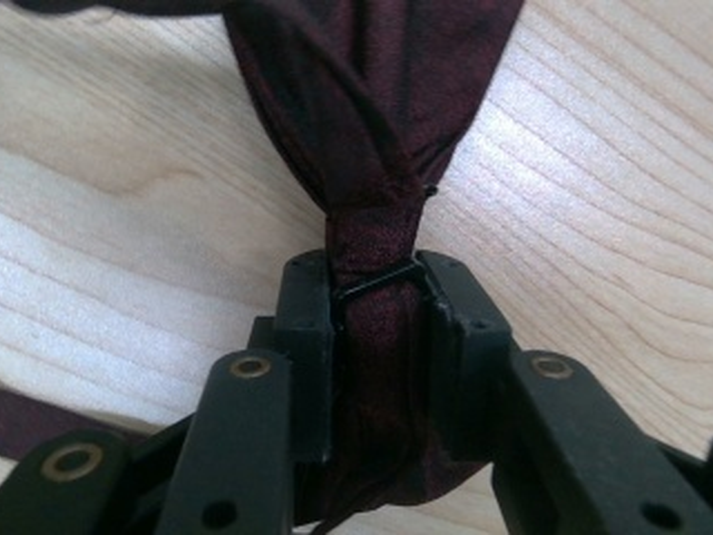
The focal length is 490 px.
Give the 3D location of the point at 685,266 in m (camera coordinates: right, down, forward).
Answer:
(0.078, 0.000, 0.118)

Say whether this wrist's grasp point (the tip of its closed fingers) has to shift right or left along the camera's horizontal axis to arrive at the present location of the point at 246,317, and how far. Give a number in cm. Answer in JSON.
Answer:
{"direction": "left", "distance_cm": 2.9}

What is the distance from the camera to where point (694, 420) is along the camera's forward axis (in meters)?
0.131

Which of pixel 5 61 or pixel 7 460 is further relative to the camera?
pixel 7 460

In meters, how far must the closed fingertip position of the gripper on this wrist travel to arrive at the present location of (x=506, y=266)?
0.032

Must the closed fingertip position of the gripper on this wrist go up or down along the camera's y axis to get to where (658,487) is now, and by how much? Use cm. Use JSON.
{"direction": "down", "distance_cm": 1.7}

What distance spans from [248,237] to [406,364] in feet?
0.143

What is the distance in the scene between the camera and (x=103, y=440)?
0.195 feet

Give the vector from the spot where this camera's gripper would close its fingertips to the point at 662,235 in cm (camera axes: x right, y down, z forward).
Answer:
(6.8, -1.4, 0.3)

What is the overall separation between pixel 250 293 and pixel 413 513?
0.075m

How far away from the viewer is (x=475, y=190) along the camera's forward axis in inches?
4.23

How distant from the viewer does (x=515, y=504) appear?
7.1cm

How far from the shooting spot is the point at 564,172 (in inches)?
4.28

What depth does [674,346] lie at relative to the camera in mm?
124

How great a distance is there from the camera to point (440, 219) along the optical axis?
0.102m

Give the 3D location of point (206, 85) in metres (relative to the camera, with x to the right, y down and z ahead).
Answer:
(-0.030, -0.036, 0.095)

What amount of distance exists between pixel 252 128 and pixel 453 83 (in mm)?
40

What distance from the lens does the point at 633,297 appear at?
11.9 cm

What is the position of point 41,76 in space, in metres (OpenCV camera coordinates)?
(-0.062, -0.037, 0.092)

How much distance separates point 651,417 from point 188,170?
0.428 ft

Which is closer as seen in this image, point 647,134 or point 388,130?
point 388,130

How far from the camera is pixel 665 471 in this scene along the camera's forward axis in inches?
2.14

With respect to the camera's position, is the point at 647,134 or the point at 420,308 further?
the point at 647,134

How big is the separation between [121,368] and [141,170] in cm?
4.6
